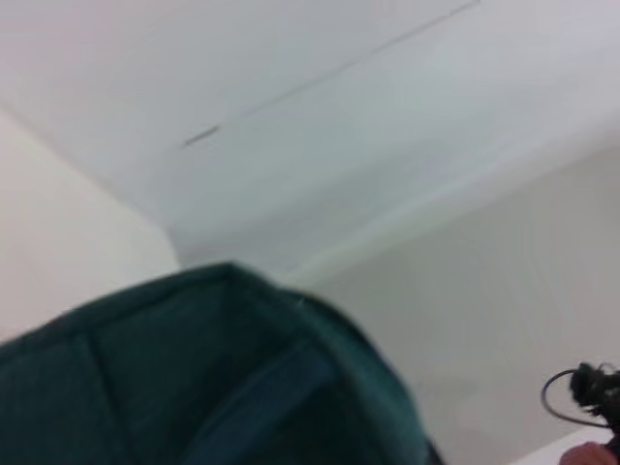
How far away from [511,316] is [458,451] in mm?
360

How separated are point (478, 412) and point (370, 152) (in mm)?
890

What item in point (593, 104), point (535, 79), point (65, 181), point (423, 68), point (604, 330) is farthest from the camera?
point (604, 330)

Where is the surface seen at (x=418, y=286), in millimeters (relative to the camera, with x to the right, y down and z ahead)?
(296, 133, 1536)

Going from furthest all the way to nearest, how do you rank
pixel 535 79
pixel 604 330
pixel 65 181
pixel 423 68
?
1. pixel 604 330
2. pixel 535 79
3. pixel 423 68
4. pixel 65 181

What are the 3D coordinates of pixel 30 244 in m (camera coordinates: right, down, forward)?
(-0.211, 0.007, 0.460)

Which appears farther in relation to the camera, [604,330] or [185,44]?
[604,330]

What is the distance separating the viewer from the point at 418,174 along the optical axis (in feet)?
3.47

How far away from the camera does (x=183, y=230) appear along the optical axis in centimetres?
90.9

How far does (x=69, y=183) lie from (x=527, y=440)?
129.4cm

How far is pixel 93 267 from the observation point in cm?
56.4

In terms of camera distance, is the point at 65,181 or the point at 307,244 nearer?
the point at 65,181

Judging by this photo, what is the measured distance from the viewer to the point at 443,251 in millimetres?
1537

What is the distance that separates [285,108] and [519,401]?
3.685 feet

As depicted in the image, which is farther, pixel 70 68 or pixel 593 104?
pixel 593 104

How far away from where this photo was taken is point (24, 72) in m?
0.47

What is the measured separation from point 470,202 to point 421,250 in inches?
7.44

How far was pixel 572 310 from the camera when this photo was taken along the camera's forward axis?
1.47 m

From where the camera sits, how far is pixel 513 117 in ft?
3.16

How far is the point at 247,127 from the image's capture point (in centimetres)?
68.3

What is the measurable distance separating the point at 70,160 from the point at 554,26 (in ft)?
1.90

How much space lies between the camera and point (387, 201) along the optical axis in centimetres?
115.3

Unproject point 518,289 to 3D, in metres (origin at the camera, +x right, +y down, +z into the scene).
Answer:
(0.541, 0.136, 1.498)
